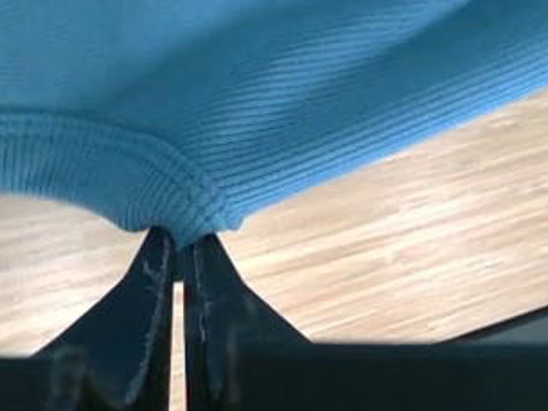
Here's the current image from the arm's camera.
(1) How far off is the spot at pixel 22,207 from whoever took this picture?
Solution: 6.3 inches.
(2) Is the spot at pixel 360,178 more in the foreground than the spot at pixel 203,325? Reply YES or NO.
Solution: NO.
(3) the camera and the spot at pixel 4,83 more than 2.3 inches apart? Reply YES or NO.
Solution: YES.
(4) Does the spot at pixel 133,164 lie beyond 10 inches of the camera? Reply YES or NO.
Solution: NO.
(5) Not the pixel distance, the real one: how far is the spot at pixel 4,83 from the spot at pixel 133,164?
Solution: 1.2 inches.
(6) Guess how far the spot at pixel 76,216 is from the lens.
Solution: 6.6 inches.
